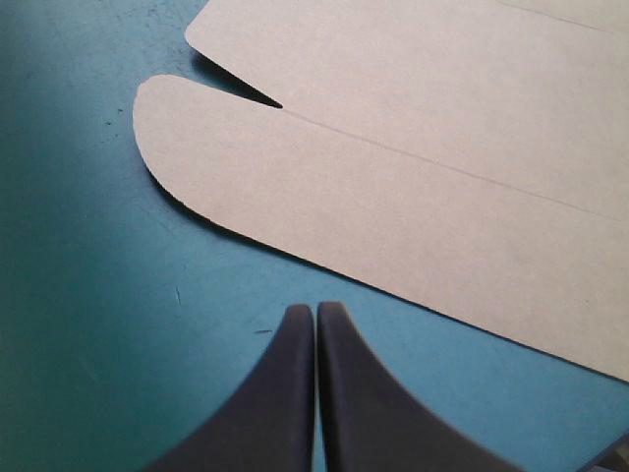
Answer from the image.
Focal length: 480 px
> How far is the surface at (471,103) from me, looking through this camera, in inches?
About 14.5 in from the camera.
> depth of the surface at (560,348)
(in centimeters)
The camera is 26.8 cm from the surface at (560,348).
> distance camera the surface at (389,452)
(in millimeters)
61 mm from the camera.
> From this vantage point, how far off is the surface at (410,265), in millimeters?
Looks like 288 mm.
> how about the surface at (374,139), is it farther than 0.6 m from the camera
No.
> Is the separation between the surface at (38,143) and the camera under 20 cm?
No.
